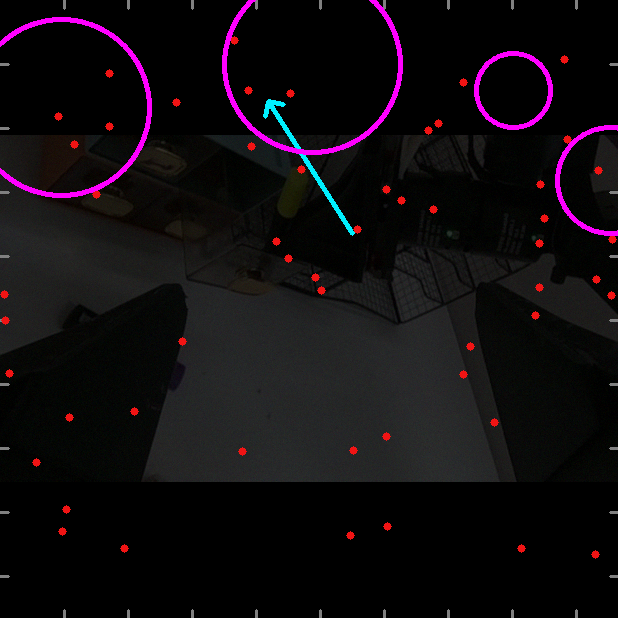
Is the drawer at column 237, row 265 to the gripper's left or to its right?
left
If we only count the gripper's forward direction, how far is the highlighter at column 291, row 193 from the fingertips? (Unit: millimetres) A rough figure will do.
179 millimetres
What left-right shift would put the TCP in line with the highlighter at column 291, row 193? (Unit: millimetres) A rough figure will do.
left: 34 millimetres
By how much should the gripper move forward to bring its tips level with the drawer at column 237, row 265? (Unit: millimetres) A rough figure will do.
153 millimetres
